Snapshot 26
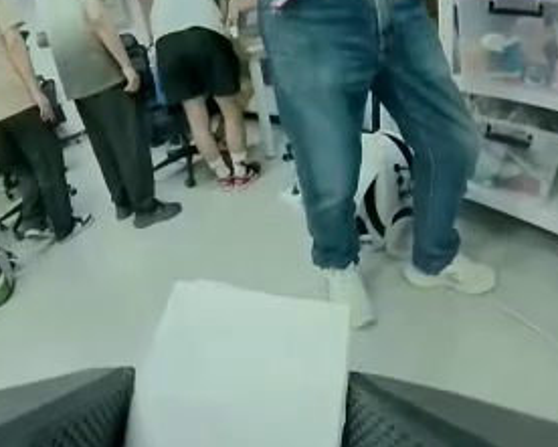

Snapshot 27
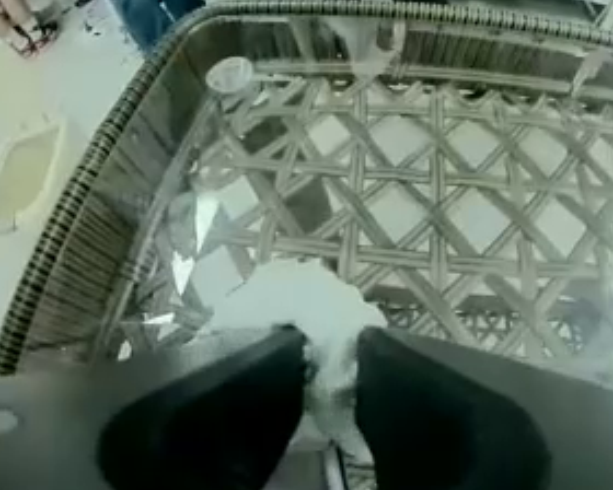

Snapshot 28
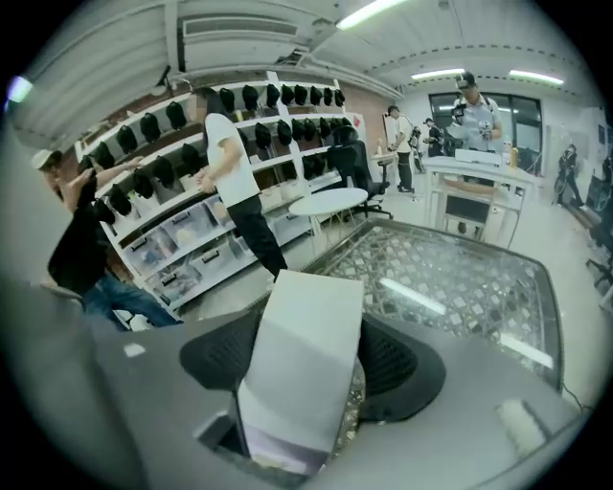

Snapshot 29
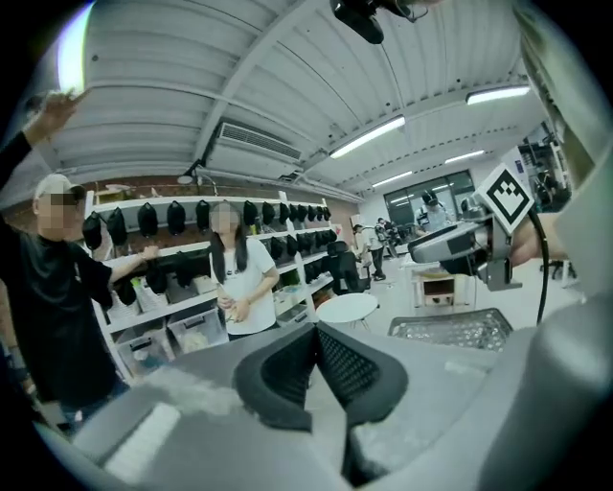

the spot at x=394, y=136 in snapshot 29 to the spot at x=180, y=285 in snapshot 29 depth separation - 1.24 metres
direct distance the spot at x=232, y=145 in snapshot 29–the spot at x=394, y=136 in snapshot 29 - 2.81 metres
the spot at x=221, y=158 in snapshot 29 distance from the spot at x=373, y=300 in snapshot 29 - 2.30 metres
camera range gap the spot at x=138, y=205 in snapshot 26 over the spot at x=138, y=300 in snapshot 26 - 0.41 metres
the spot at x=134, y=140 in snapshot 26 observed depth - 1.39 metres
